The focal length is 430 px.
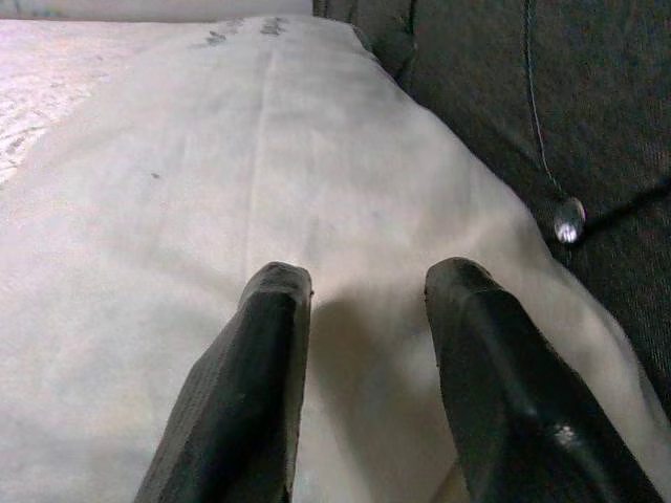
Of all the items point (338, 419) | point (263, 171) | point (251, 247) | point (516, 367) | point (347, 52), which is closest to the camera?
point (516, 367)

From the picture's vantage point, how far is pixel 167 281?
0.14 m

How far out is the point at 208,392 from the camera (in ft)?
0.20

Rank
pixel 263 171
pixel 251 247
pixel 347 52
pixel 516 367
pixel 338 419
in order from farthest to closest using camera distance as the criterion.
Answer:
pixel 347 52
pixel 263 171
pixel 251 247
pixel 338 419
pixel 516 367

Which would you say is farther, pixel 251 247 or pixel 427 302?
pixel 251 247

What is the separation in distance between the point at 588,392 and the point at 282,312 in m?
0.05

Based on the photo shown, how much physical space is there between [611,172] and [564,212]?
2.5 centimetres

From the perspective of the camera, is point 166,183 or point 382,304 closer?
point 382,304

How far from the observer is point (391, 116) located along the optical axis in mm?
225

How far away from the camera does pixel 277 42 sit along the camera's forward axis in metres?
0.32

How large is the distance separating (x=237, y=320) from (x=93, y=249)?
4.38 inches

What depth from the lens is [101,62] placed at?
0.87 m

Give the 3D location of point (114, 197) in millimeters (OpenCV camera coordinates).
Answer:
(-92, -21, 176)

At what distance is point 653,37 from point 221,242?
14.8cm

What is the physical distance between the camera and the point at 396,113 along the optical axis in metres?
0.23

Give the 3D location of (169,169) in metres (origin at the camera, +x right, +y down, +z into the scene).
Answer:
(-0.072, -0.034, 0.182)

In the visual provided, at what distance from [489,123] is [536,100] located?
41 millimetres

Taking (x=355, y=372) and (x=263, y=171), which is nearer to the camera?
(x=355, y=372)

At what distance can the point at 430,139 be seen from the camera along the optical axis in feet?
0.66

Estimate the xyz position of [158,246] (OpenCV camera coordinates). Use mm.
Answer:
(-63, -1, 150)

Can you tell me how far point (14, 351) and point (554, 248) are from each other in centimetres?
19.6

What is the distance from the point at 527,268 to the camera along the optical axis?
0.14 metres

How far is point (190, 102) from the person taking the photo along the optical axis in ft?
0.75
